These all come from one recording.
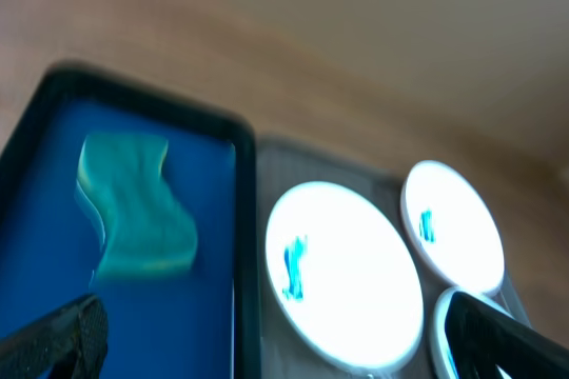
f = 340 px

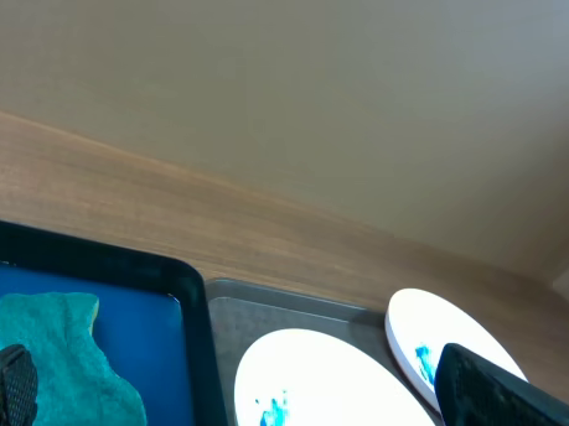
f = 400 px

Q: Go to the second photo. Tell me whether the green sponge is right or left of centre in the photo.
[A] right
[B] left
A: B
